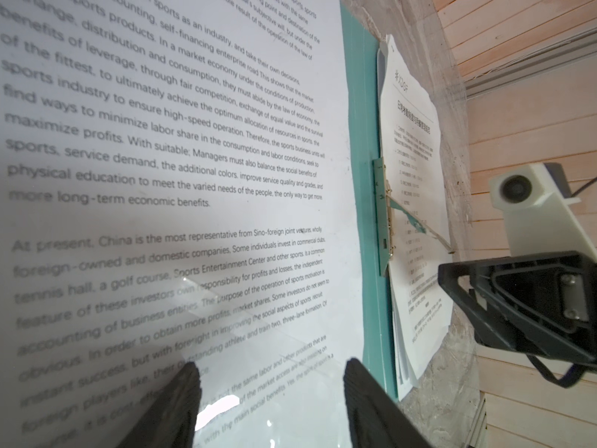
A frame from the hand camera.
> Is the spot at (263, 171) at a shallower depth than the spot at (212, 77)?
No.
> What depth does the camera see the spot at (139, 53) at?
3.3 inches.
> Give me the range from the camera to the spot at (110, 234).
2.9 inches.
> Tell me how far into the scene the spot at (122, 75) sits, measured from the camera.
3.1 inches.
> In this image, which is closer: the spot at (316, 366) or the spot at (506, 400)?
The spot at (316, 366).
